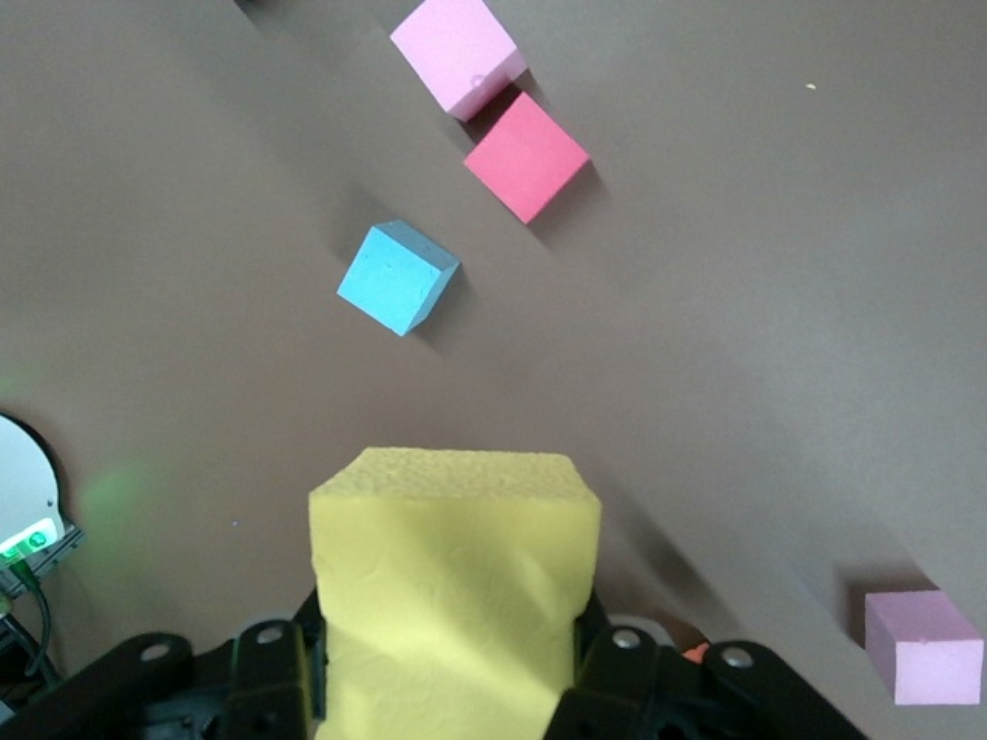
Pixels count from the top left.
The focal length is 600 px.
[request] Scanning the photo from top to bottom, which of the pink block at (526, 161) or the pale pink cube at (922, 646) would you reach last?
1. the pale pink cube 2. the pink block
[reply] 1
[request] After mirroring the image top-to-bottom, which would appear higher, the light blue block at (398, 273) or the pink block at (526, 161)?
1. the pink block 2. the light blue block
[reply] 2
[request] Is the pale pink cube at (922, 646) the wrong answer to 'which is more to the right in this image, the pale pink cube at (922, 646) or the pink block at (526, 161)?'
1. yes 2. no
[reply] 2
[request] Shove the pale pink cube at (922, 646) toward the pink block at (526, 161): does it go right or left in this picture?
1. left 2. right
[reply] 1
